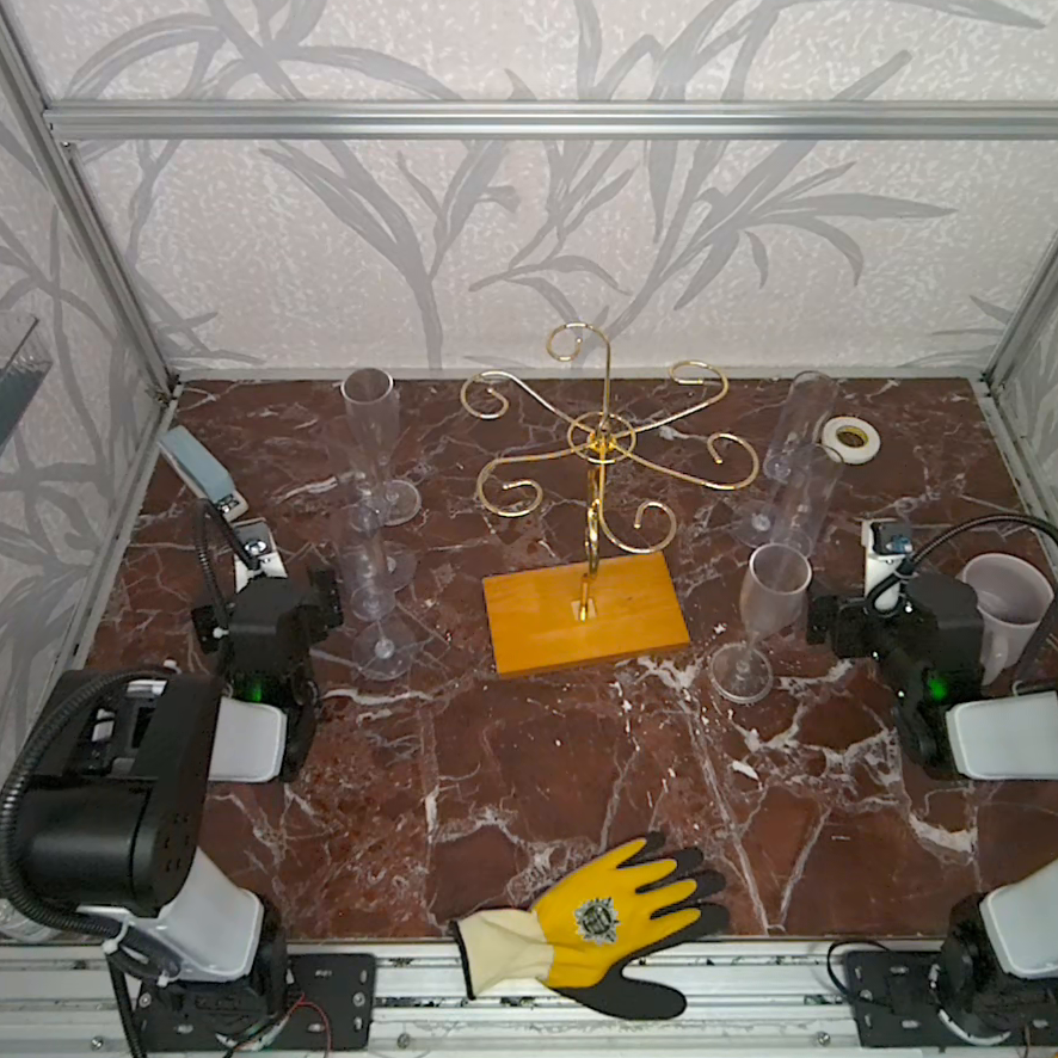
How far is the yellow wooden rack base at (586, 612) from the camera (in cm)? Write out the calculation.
Endpoints: (489, 628), (683, 595)
Real span: about 22.5 cm
Span in the image = sqrt((683 - 489)^2 + (628 - 595)^2) = 197 px
Focal length: about 880 px
Distance from the camera = focal length * real span / span in the image = 880 * 22.5 / 197 = 100.5 cm
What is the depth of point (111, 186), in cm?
104.1
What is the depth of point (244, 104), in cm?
96.9
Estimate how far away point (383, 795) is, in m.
0.874
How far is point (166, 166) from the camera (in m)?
1.025
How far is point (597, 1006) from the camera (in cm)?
74.2
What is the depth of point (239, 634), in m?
0.719
